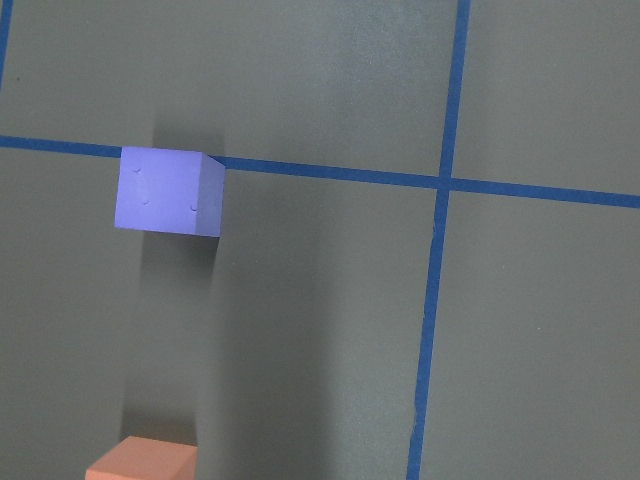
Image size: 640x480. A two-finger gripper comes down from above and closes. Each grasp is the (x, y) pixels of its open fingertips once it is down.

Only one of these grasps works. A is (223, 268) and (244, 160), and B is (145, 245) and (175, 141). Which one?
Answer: B

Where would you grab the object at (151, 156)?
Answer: [[169, 246], [184, 144]]

